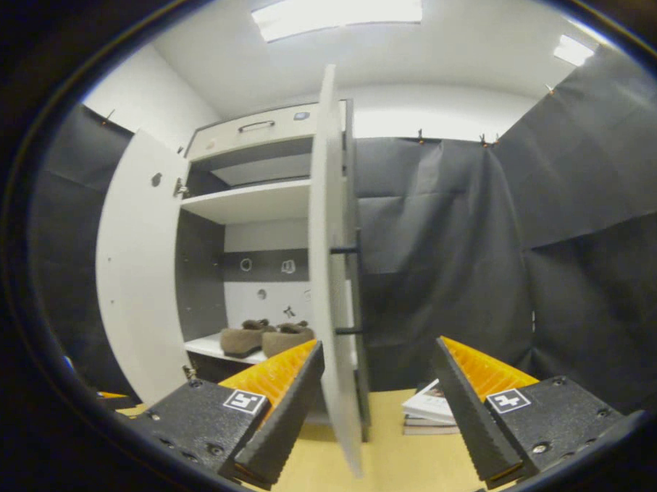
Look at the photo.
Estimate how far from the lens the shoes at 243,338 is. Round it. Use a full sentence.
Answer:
Seen from the camera, the shoes at 243,338 lie at a depth of 47 cm.
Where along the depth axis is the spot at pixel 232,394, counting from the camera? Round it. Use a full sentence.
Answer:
The depth of the spot at pixel 232,394 is 7 cm.
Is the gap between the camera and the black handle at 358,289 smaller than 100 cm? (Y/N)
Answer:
Y
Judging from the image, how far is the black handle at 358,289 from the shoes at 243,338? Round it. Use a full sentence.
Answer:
The direct distance between the black handle at 358,289 and the shoes at 243,338 works out to 30 cm.
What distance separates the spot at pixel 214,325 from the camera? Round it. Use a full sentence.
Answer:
Seen from the camera, the spot at pixel 214,325 lies at a depth of 69 cm.
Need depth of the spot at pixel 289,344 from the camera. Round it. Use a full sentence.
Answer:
The picture puts the spot at pixel 289,344 at a depth of 44 cm.
